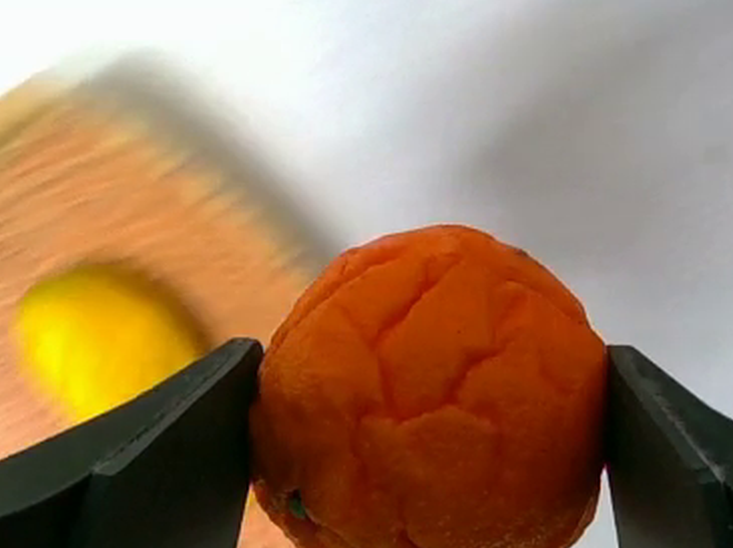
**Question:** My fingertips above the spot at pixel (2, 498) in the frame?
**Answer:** yes

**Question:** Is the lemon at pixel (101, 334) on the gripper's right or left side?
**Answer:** left

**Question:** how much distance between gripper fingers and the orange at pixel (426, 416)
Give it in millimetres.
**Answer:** approx. 40 mm

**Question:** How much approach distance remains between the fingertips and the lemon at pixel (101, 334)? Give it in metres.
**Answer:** approx. 0.066 m

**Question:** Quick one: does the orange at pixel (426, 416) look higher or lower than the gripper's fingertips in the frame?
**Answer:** lower

